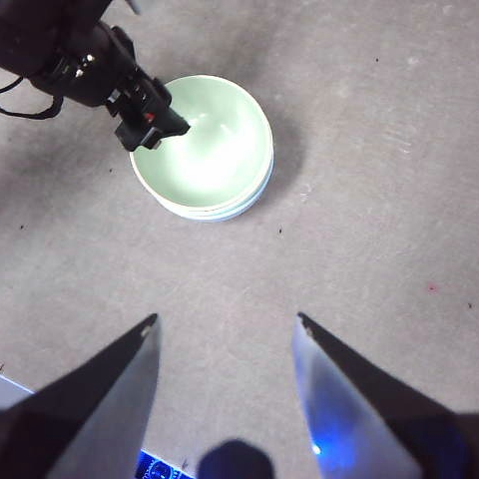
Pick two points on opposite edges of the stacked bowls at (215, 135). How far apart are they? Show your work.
Physical size ≈ 14.1 cm
Endpoints: (175, 214), (240, 87)
Size in pixels = √((240 - 175)² + (214 - 87)²) = 143 px
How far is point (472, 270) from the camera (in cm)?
44.2
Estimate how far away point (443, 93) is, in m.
0.50
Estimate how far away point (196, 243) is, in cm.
48.9
